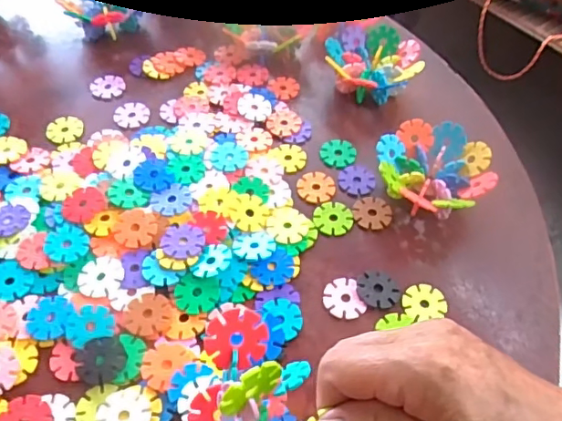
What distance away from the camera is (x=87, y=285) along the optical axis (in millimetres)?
387

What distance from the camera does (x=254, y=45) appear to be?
509mm

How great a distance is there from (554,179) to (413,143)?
0.764 meters

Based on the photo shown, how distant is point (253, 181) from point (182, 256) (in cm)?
8.9

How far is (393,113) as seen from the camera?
506 millimetres

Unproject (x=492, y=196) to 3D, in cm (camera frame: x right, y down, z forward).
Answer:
(17.5, -1.2, 43.8)

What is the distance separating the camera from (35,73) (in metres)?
0.556

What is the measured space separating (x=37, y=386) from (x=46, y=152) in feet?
0.671

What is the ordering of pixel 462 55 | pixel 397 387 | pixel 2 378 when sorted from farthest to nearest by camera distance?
pixel 462 55
pixel 2 378
pixel 397 387

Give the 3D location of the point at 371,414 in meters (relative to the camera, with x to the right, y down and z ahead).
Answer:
(0.037, 0.082, 0.216)

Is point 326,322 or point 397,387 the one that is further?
point 326,322

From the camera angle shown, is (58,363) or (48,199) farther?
(48,199)

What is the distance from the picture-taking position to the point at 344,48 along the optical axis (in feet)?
1.684

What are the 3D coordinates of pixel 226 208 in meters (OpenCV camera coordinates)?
(-0.042, -0.002, 0.422)

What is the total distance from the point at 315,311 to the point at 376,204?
108 millimetres

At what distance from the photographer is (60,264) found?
1.303ft

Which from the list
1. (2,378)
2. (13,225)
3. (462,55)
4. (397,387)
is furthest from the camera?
(462,55)

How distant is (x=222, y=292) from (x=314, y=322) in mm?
69

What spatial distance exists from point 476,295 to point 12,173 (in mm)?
381

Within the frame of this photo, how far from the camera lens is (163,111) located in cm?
49.9

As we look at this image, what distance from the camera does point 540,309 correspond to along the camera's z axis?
381mm

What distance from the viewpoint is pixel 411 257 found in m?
0.411

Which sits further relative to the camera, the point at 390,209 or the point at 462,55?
the point at 462,55
